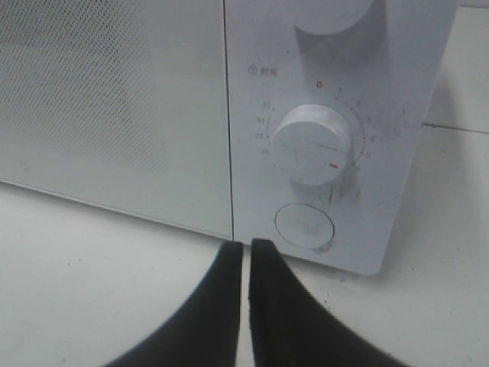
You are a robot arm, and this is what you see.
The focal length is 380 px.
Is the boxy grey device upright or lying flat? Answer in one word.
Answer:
Upright
Find the true width of the round button @ <305, 226>.
Answer:
3.6 centimetres
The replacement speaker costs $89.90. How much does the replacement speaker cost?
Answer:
$89.90
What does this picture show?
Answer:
A grey boxy device with a perforated front and round knob-like parts stands on a pale surface, with dark gripper fingers at the bottom edge.
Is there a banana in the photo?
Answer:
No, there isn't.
What's the camera depth reading for the round button @ <305, 226>?
Answer:
22.8 centimetres
